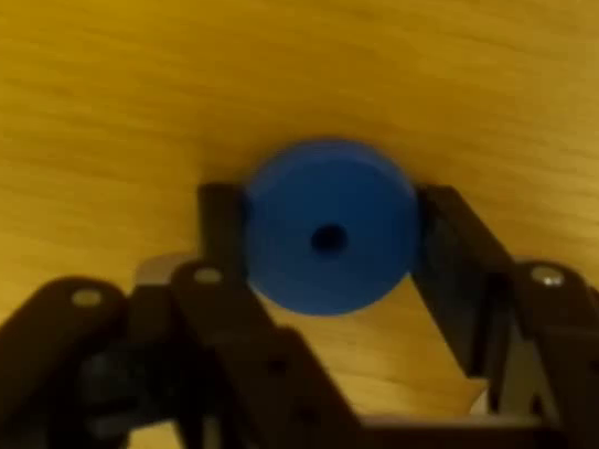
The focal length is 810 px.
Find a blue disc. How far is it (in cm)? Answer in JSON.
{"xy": [334, 217], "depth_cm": 15.9}
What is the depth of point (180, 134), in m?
0.163
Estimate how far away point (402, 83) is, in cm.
16.2
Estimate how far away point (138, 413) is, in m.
0.119
